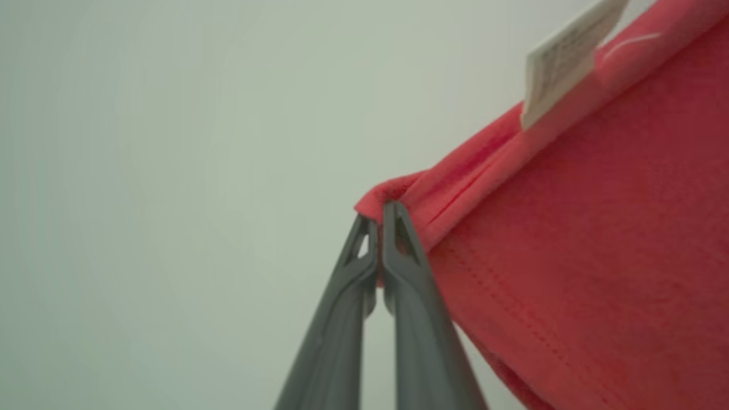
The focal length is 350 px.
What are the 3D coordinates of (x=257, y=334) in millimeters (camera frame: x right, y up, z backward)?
(-130, -159, -429)

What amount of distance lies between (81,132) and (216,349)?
29.5 cm

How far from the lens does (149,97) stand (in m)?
0.39

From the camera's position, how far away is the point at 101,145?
0.39 metres

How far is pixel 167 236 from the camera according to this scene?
40.6cm

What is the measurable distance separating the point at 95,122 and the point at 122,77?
59 millimetres

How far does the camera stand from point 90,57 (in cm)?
38.5

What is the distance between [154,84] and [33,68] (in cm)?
14.7

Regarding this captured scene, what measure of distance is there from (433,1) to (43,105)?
461 mm

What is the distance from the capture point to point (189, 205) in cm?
40.4

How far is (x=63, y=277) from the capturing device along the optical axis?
40.2 cm

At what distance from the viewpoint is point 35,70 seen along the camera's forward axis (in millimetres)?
390

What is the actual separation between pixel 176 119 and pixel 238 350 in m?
0.28

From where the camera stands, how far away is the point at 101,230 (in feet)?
1.31

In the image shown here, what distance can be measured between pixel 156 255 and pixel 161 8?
0.28 meters

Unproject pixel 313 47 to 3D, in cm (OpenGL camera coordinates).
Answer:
(-5.7, 17.9, -39.2)

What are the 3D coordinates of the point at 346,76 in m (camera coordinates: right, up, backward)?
(-0.020, 0.148, -0.397)

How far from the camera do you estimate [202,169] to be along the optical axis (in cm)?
40.1
